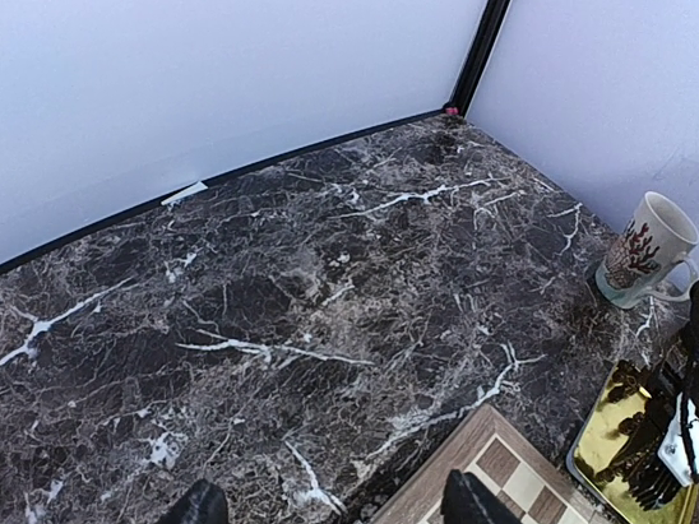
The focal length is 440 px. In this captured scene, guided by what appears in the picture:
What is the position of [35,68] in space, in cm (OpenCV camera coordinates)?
(-26.8, -16.9, 28.2)

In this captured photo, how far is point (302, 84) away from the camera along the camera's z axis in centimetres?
53.6

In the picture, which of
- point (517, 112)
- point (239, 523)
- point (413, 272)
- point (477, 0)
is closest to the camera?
point (239, 523)

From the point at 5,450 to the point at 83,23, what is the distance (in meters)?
0.36

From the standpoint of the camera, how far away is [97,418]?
28.4 centimetres

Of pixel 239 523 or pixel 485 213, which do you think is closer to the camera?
pixel 239 523

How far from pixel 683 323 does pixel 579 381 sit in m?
0.29

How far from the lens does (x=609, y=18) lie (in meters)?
0.57

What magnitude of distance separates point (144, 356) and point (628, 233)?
0.56 meters

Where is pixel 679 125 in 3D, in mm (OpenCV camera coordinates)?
(541, -222, 553)

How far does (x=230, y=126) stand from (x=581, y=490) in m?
0.54

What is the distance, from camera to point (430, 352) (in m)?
0.40

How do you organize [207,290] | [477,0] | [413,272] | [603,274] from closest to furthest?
1. [207,290]
2. [413,272]
3. [603,274]
4. [477,0]

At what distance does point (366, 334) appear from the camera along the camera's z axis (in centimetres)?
40.1

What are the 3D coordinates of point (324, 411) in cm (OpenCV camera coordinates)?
(-1.9, 12.0, 33.9)

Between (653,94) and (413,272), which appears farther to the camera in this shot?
(653,94)

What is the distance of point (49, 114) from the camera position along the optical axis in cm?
32.1

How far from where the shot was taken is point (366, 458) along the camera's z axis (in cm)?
31.9

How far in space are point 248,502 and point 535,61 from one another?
80.8 centimetres

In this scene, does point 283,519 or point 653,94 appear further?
point 653,94

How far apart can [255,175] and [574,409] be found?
45.1 cm

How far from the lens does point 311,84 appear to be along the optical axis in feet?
1.79

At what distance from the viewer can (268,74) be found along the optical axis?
48.6cm
